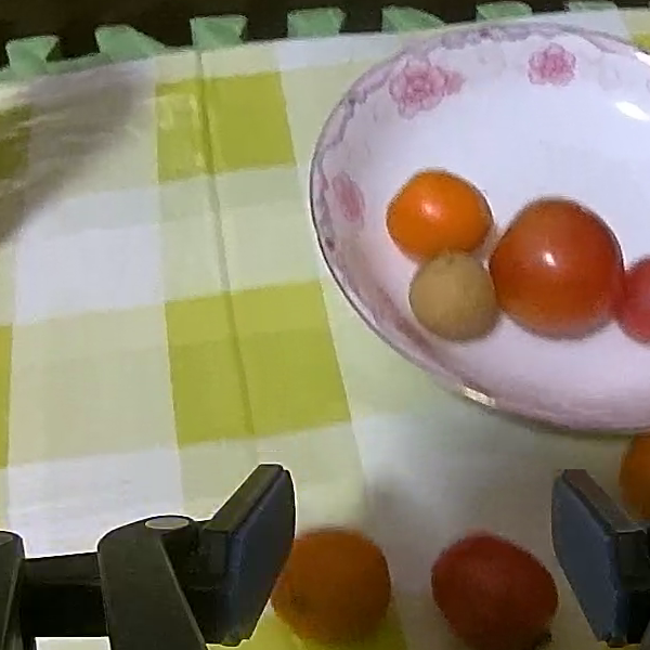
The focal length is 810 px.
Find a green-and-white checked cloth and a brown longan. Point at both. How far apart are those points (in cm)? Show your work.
Green-and-white checked cloth: pixel (105, 327), depth ≈ 26.3 cm
Brown longan: pixel (451, 297), depth ≈ 24.4 cm
Offset across the image ≈ 11.8 cm
Depth offset = 26.3 − 24.4 = 1.9 cm
Total distance = √(offset across the image² + depth offset²) = √(11.8² + 1.9²) = 12.0 cm
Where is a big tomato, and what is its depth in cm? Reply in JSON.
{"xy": [554, 268], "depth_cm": 24.5}
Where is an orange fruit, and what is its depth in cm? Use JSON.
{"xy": [333, 587], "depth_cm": 19.6}
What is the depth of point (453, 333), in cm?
25.1
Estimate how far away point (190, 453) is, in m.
0.240
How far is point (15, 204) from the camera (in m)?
0.289
